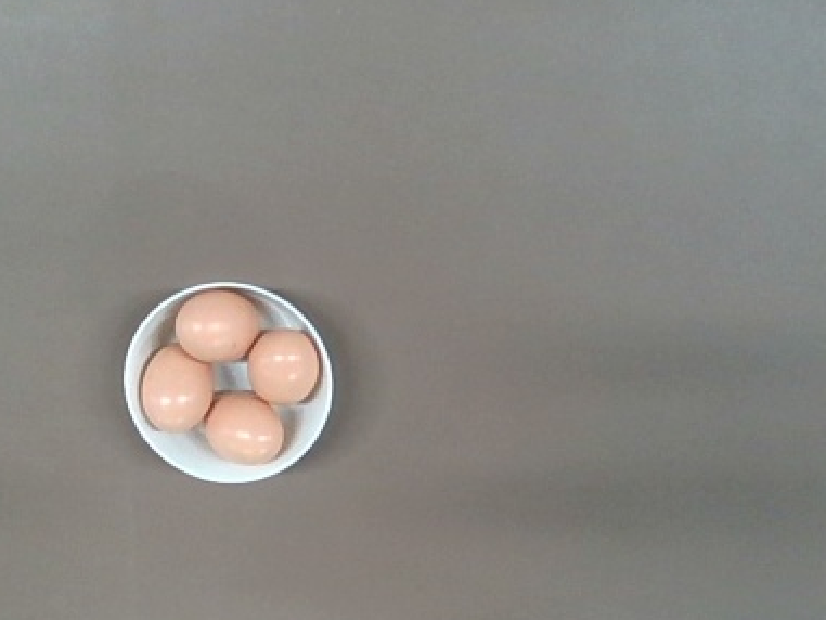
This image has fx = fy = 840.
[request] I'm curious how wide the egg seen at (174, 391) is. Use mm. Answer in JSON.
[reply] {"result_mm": 39}
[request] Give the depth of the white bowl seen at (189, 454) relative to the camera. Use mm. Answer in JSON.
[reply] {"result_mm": 498}
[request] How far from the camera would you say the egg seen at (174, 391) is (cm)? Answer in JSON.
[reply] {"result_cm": 47.5}
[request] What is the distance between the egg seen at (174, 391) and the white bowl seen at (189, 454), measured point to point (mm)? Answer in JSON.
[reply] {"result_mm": 43}
